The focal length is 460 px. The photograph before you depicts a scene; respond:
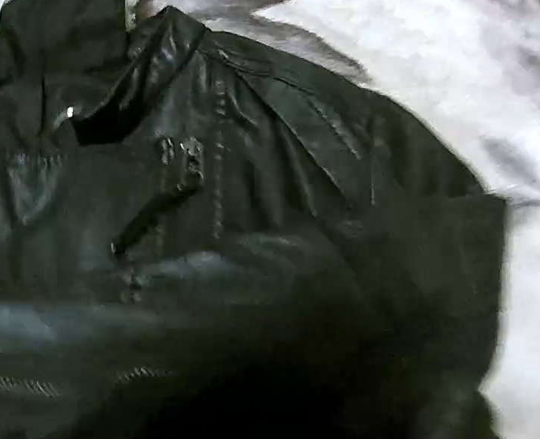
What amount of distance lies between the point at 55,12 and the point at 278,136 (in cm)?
14.8

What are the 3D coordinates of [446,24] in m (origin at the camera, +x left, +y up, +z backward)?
(-0.140, 0.153, -0.315)

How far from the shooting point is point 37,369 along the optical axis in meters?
0.163

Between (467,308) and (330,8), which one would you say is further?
(330,8)

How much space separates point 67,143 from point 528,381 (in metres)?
0.273

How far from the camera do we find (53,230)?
0.190 m

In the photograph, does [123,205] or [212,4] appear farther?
[212,4]

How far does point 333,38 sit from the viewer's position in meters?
0.289

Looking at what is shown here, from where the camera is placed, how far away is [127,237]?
0.193 meters

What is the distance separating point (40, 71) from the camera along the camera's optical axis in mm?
232

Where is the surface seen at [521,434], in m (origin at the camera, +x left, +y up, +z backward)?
(-0.143, -0.104, -0.203)

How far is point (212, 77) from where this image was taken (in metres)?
0.241

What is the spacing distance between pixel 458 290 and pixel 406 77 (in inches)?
5.74

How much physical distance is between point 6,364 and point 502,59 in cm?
38.3

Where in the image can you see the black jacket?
[65, 251]

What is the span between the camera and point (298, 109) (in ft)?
0.810

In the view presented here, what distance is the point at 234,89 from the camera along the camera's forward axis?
0.241m
